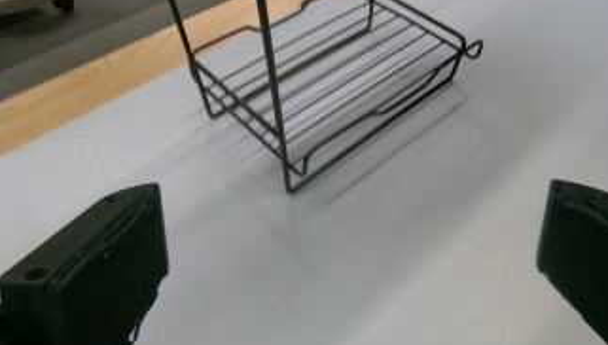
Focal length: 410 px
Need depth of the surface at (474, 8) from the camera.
Approximately 17.8 inches.

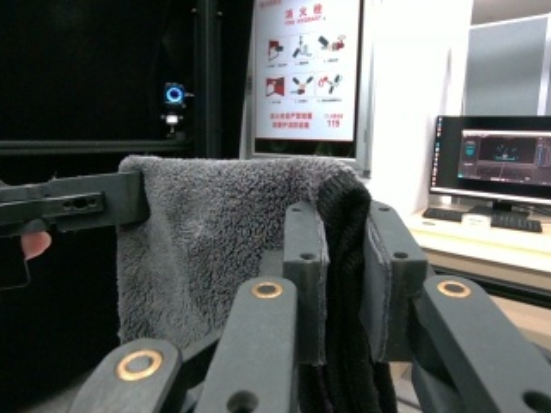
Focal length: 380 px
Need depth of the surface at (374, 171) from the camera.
Approximately 54.5 inches.

